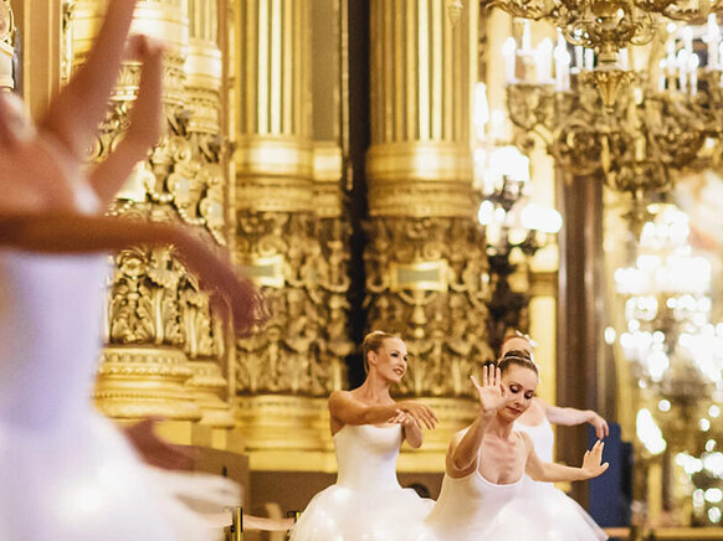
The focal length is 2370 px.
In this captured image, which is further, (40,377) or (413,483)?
(413,483)

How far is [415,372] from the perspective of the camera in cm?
2092

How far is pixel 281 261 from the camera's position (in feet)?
66.6

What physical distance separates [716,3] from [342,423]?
235 inches

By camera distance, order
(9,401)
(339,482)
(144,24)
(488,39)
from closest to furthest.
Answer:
1. (9,401)
2. (339,482)
3. (144,24)
4. (488,39)

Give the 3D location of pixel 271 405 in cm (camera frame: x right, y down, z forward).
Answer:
(-77, 115, 2020)

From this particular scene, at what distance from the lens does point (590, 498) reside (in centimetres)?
2659

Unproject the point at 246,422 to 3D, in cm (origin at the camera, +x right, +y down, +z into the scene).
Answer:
(-98, 129, 2019)

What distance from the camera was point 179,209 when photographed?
566 inches

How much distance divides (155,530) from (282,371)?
16.3 metres

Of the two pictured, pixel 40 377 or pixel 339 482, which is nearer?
pixel 40 377

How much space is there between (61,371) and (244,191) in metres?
16.4

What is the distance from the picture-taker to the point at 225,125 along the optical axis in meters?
18.8

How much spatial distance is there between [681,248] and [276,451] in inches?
353

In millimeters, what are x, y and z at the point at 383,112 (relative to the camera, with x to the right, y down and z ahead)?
(198, -1448, 21728)

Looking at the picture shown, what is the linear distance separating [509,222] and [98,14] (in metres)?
8.73

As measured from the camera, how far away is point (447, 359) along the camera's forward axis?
2101 cm

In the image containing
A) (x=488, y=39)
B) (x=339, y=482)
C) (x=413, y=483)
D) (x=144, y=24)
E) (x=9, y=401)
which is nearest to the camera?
(x=9, y=401)

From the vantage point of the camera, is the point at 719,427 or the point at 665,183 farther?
the point at 719,427

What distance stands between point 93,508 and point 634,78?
48.3ft

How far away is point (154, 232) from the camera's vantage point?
363 cm

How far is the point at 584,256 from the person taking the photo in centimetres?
2741

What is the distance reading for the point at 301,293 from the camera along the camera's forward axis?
20.5 m
